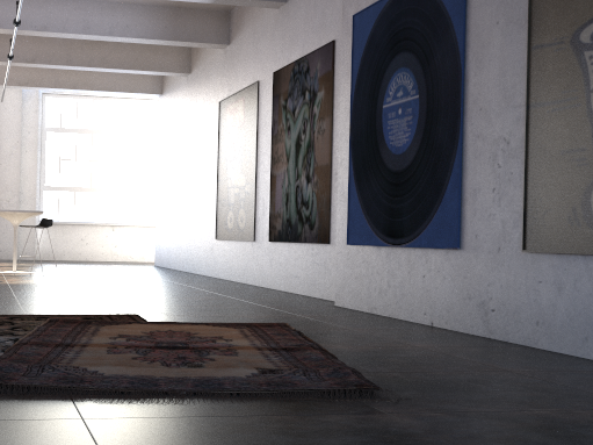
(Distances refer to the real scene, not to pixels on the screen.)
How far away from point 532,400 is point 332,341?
229 centimetres

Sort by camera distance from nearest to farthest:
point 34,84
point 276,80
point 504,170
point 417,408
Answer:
point 417,408
point 504,170
point 276,80
point 34,84

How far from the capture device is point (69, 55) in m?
17.3

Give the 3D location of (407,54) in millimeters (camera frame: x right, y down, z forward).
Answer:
(886, -1348, 8322)

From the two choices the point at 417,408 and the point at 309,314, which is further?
the point at 309,314

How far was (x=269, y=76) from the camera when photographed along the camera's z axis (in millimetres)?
13075

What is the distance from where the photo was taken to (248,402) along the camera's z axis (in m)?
3.89

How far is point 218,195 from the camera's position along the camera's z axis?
15591 millimetres

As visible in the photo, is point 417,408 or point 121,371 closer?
point 417,408

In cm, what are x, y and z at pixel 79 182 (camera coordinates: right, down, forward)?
(-495, -90, 2316)

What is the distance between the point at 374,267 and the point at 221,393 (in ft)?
16.1

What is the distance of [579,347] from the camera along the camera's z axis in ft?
19.4

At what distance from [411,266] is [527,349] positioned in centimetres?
200

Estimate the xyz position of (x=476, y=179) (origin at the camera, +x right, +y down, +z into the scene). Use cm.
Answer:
(123, -29, 716)

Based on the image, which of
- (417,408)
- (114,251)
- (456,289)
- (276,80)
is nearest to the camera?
(417,408)

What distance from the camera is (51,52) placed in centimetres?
1726

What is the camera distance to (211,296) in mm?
10655

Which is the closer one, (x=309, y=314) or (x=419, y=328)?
(x=419, y=328)

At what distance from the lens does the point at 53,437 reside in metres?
3.10

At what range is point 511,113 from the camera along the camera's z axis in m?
6.73

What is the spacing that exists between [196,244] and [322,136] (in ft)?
21.3

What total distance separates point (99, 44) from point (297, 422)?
14.9 meters

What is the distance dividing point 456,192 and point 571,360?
6.58ft
